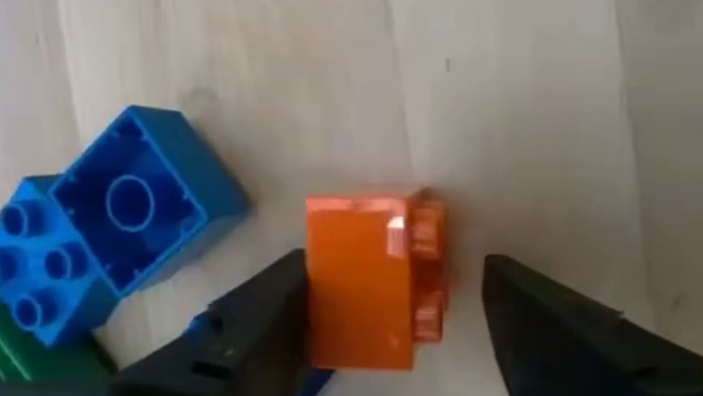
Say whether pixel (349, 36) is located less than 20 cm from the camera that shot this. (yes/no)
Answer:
Yes
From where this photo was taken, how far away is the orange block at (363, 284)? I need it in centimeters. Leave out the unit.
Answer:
9
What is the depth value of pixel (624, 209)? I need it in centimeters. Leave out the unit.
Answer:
10
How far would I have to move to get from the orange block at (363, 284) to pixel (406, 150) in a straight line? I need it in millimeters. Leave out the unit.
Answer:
38
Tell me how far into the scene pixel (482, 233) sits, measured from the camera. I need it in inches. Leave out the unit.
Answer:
4
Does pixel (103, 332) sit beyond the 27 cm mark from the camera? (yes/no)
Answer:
No
